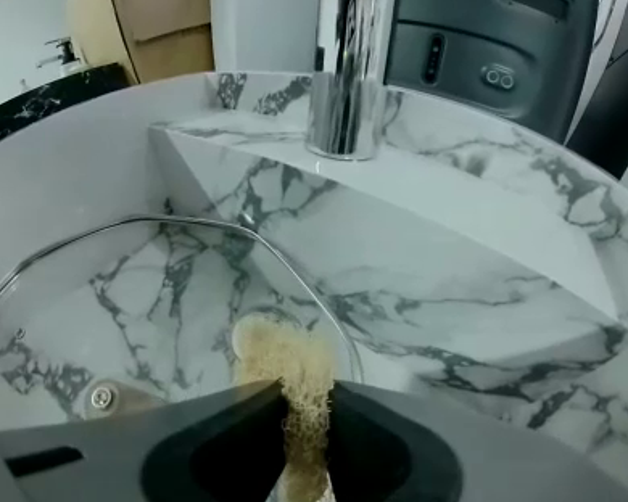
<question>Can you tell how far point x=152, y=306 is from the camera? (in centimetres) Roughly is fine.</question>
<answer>Point x=152, y=306 sits about 20 cm away.</answer>
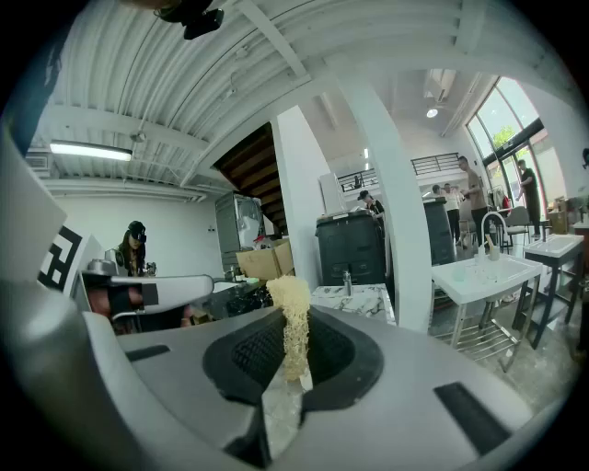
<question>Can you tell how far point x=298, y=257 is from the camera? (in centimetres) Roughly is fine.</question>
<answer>Point x=298, y=257 sits about 130 cm away.</answer>
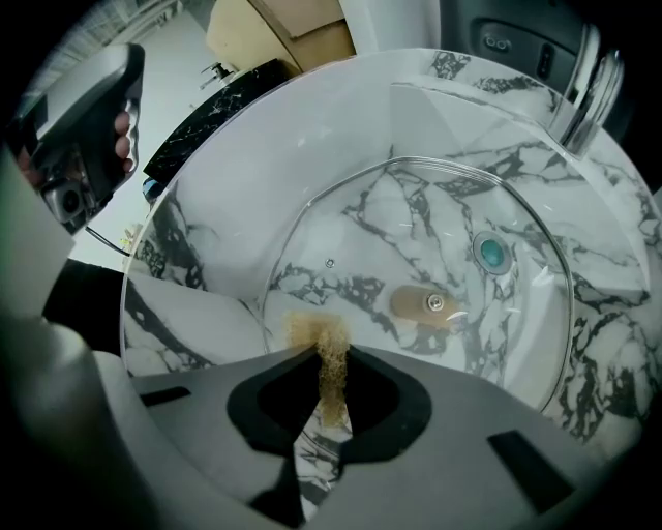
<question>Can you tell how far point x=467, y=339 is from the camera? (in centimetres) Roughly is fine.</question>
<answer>Point x=467, y=339 sits about 13 cm away.</answer>
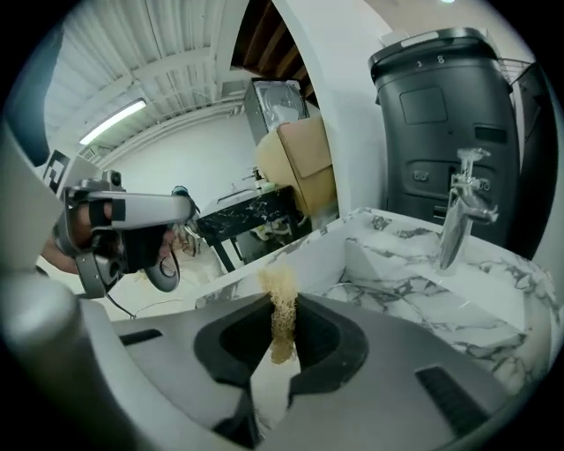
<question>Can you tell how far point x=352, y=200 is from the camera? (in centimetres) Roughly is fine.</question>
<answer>Point x=352, y=200 sits about 63 cm away.</answer>
